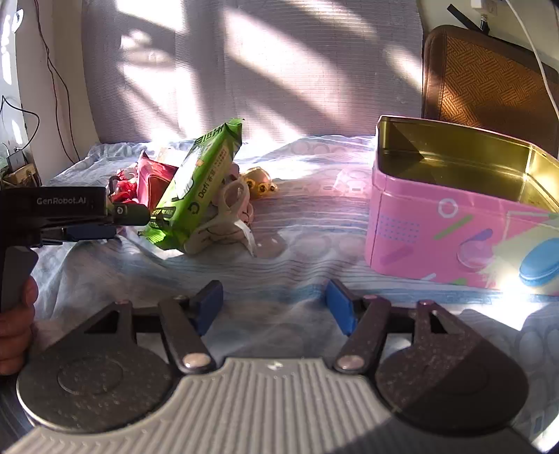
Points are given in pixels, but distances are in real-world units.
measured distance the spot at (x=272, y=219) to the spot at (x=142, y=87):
47.9 cm
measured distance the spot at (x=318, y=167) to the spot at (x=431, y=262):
23.6 cm
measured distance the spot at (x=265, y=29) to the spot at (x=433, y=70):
29.5 cm
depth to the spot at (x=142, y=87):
46.7 cm
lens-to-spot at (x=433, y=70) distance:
31.6 cm
